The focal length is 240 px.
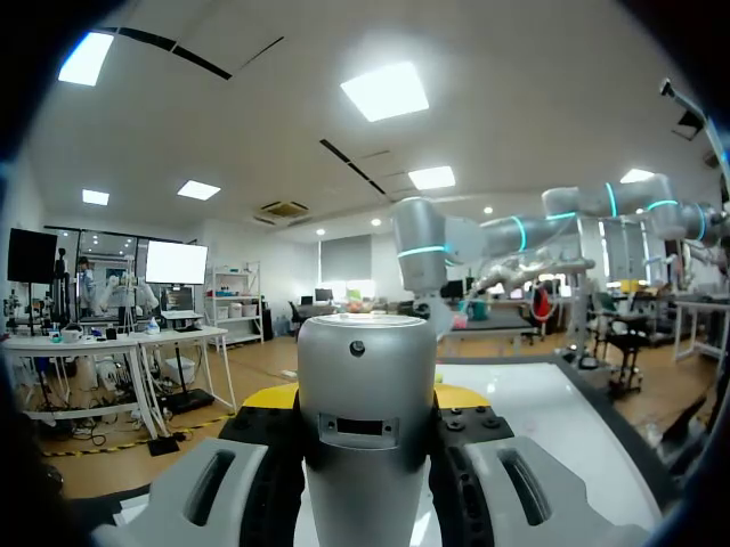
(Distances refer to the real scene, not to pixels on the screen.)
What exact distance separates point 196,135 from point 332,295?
4.470 metres

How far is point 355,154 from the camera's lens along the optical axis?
260.3cm

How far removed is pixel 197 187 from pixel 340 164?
2154mm

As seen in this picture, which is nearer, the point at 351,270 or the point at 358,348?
the point at 358,348

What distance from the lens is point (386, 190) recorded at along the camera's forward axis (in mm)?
3687

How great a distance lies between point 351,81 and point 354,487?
2.053 meters

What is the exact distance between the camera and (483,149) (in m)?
2.362

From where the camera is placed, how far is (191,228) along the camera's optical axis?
13.565 feet

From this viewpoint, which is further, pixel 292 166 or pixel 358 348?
pixel 292 166

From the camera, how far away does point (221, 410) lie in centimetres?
159.5

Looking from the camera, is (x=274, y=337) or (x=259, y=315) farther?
(x=274, y=337)

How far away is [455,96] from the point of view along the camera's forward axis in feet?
5.104

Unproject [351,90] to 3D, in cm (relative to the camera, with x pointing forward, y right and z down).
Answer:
(145.8, -14.6, -150.7)

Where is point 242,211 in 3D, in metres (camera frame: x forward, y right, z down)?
(3.985, -2.424, -1.338)

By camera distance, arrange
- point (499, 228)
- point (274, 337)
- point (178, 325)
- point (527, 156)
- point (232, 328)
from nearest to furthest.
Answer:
1. point (499, 228)
2. point (178, 325)
3. point (527, 156)
4. point (232, 328)
5. point (274, 337)

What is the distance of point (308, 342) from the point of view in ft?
0.257

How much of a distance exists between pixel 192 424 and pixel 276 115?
277.7cm

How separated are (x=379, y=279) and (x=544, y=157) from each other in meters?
4.053

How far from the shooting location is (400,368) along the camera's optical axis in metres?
0.072

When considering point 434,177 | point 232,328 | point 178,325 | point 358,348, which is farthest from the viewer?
point 232,328

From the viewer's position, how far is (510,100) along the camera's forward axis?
145.2cm

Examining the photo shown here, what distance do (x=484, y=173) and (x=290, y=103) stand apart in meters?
2.708

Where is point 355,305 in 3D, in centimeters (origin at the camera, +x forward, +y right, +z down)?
(247.2, -15.5, 24.8)
